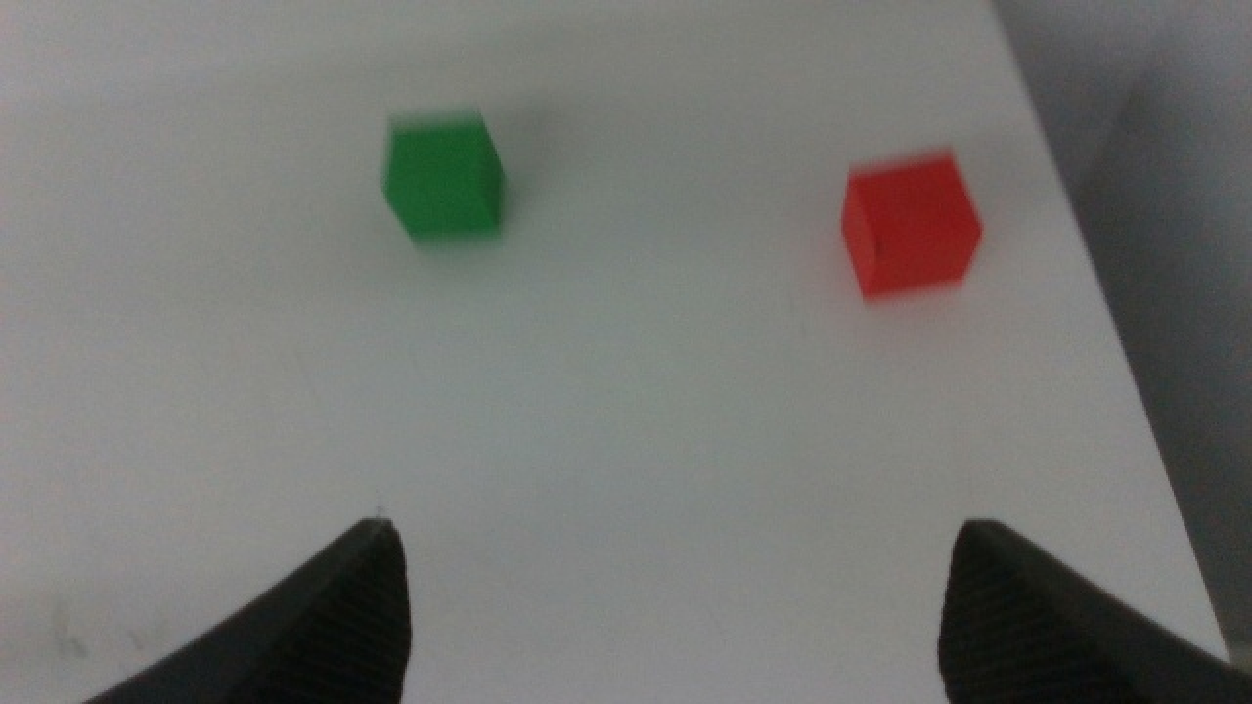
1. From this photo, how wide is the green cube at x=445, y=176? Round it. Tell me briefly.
The green cube at x=445, y=176: about 3 in.
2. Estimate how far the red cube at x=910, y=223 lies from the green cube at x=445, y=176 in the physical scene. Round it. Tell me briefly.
My estimate is 10 in.
